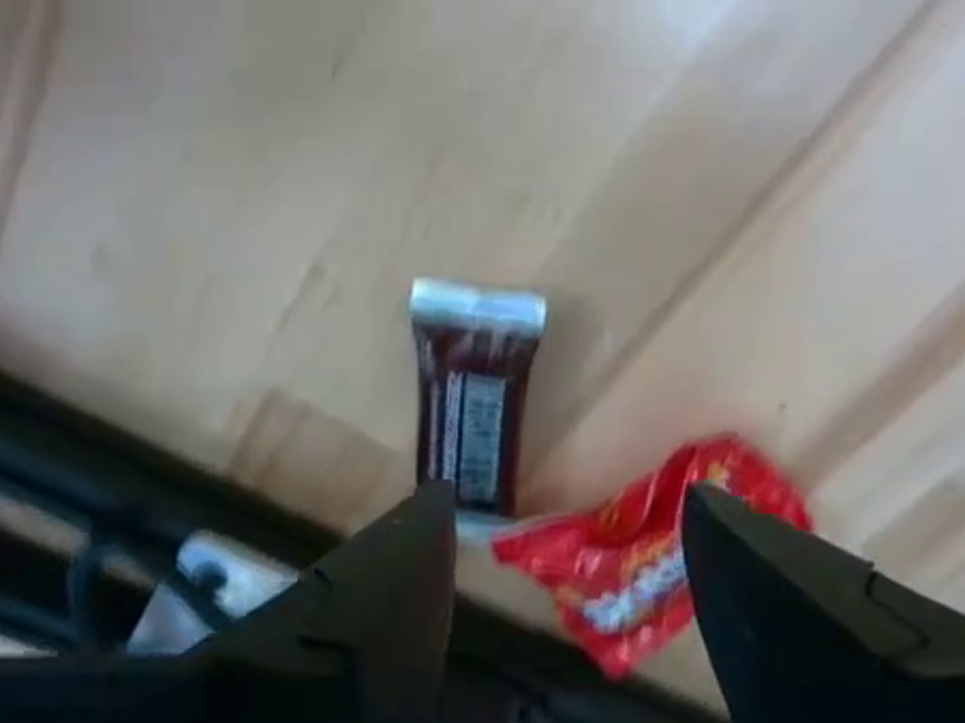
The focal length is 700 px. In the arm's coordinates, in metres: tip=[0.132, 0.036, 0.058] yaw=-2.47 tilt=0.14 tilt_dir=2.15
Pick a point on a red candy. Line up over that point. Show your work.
Red candy: at (660, 548)
Going straight down, the gripper lands at: (554, 337)
Error right in the picture ≈ 0.028 m
Error up in the picture ≈ -0.053 m
Picture right, in the arm's axes = (cos(yaw), sin(yaw)) = (cos(-2.47), sin(-2.47)) = (-0.783, -0.622)
Picture up, in the arm's axes = (-sin(yaw), cos(yaw)) = (0.622, -0.783)
Move = error right × picture right + error up × picture up = 0.028 × (-0.783, -0.622) + (-0.053) × (0.622, -0.783) = (-0.055, 0.024) m
Target = tip + move = (0.132, 0.036) + (-0.055, 0.024) = (0.077, 0.060) m
Distance to move = √((-0.055)² + 0.024²) = 0.060 m
Lined up already (within 0.02 m)? 0.060 ≥ 0.02, so no
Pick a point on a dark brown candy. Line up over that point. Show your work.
Dark brown candy: at (476, 401)
Going straight down, the gripper lands at: (554, 337)
Error right in the picture ≈ -0.019 m
Error up in the picture ≈ -0.011 m
Picture right, in the arm's axes = (cos(yaw), sin(yaw)) = (cos(-2.47), sin(-2.47)) = (-0.783, -0.622)
Picture up, in the arm's axes = (-sin(yaw), cos(yaw)) = (0.622, -0.783)
Move = error right × picture right + error up × picture up = -0.019 × (-0.783, -0.622) + (-0.011) × (0.622, -0.783) = (0.008, 0.020) m
Target = tip + move = (0.132, 0.036) + (0.008, 0.020) = (0.140, 0.056) m
Distance to move = √(0.008² + 0.020²) = 0.022 m
Lined up already (within 0.02 m)? 0.022 ≥ 0.02, so no
